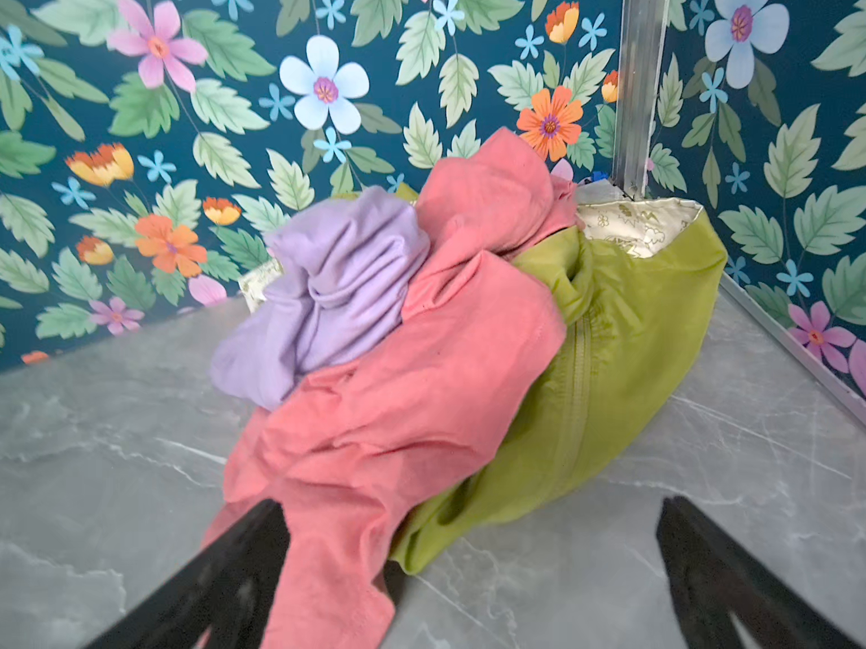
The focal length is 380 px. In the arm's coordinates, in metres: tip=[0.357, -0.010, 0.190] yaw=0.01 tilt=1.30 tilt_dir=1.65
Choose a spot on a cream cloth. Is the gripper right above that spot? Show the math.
Cream cloth: at (642, 230)
Where the gripper would land: (538, 637)
Error right in the image ≈ 0.149 m
Error up in the image ≈ 0.292 m
Image right, in the arm's axes = (cos(yaw), sin(yaw)) = (cos(0.01), sin(0.01)) = (1.000, 0.010)
Image up, in the arm's axes = (-sin(yaw), cos(yaw)) = (-0.010, 1.000)
Move = error right × image right + error up × image up = 0.149 × (1.000, 0.010) + 0.292 × (-0.010, 1.000) = (0.146, 0.293) m
Target = tip + move = (0.357, -0.010) + (0.146, 0.293) = (0.503, 0.283) m
Length of the move = √(0.146² + 0.293²) = 0.327 m
Lined up (within 0.02 m)? 0.327 ≥ 0.02, so no
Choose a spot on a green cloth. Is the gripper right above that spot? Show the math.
Green cloth: at (625, 347)
Where the gripper would land: (538, 637)
Error right in the image ≈ 0.093 m
Error up in the image ≈ 0.157 m
Image right, in the arm's axes = (cos(yaw), sin(yaw)) = (cos(0.01), sin(0.01)) = (1.000, 0.010)
Image up, in the arm's axes = (-sin(yaw), cos(yaw)) = (-0.010, 1.000)
Move = error right × image right + error up × image up = 0.093 × (1.000, 0.010) + 0.157 × (-0.010, 1.000) = (0.091, 0.158) m
Target = tip + move = (0.357, -0.010) + (0.091, 0.158) = (0.448, 0.148) m
Length of the move = √(0.091² + 0.158²) = 0.182 m
Lined up (within 0.02 m)? 0.182 ≥ 0.02, so no
